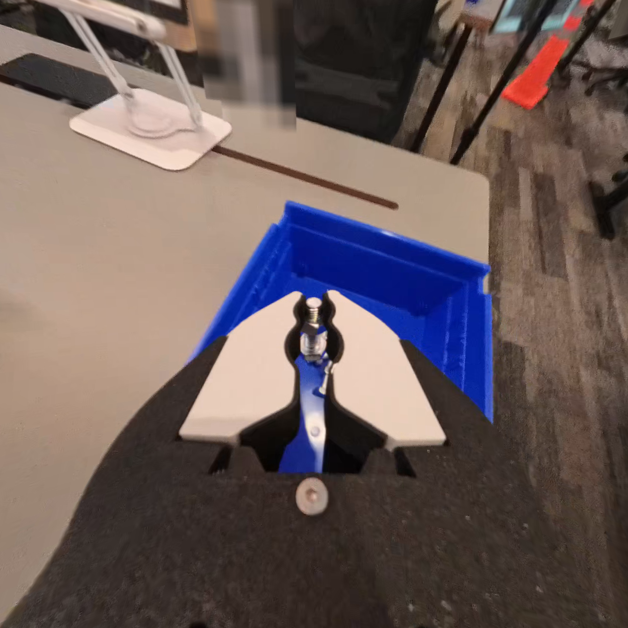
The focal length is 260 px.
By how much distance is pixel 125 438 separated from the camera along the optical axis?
62 mm

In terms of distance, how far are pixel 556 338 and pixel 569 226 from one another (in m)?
0.891

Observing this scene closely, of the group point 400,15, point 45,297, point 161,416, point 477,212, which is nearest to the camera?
point 161,416

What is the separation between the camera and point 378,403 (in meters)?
0.071

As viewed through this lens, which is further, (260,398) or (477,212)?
(477,212)

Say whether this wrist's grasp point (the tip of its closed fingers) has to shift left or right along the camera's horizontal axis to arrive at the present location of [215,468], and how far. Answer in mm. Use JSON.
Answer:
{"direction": "left", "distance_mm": 22}

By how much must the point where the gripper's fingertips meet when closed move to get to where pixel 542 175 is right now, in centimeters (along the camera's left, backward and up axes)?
(-162.3, -172.8, 97.5)

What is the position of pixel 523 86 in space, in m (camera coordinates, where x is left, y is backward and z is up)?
(-1.827, -2.302, 1.985)

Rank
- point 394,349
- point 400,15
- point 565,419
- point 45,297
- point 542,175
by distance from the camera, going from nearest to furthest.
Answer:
point 394,349, point 45,297, point 400,15, point 565,419, point 542,175

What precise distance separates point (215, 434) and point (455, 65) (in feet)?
6.677

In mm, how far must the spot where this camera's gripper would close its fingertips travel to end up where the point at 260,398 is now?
80

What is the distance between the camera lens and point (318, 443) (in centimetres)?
25.9

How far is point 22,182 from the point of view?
0.373m

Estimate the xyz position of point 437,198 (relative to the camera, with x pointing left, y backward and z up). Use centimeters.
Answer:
(-21.5, -46.0, 20.2)

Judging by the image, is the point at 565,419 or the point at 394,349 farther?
the point at 565,419

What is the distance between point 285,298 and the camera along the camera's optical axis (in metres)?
0.117

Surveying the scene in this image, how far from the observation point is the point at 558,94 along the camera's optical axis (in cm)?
256.8

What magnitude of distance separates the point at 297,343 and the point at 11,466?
307mm

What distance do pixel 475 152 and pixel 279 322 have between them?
97.23 inches

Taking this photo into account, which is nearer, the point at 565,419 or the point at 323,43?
the point at 323,43

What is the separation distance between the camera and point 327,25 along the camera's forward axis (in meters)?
0.849

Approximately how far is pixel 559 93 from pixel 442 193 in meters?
3.603

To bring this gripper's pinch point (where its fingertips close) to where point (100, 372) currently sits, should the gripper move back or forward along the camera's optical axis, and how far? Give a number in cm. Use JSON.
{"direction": "forward", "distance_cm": 12.5}

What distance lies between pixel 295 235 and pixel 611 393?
1.603 meters

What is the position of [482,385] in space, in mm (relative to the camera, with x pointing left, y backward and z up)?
(-128, -201, -55)

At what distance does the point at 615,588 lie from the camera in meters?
0.823

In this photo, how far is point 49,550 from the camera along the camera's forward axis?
0.672 ft
